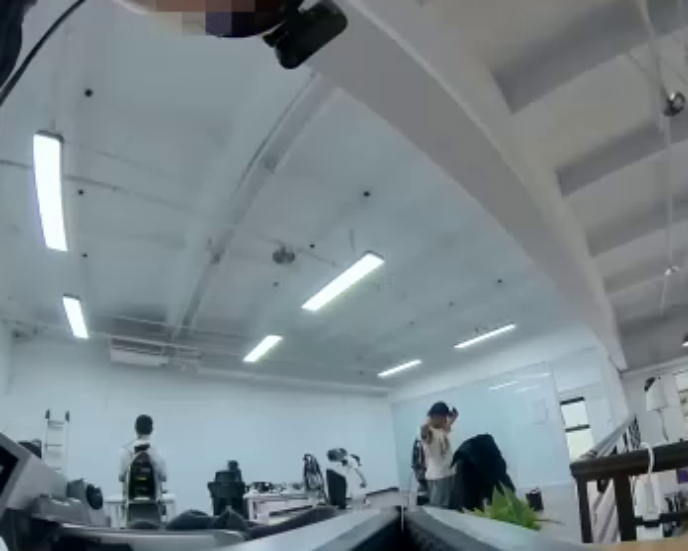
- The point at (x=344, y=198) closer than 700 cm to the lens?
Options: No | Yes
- Yes
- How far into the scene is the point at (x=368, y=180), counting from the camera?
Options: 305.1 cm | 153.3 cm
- 305.1 cm
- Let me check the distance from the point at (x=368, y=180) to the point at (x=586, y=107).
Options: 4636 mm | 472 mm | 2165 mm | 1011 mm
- 2165 mm
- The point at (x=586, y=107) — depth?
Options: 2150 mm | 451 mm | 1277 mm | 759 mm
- 2150 mm
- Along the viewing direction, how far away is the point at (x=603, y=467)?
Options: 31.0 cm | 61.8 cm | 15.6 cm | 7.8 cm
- 61.8 cm
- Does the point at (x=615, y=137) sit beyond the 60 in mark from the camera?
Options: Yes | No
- Yes
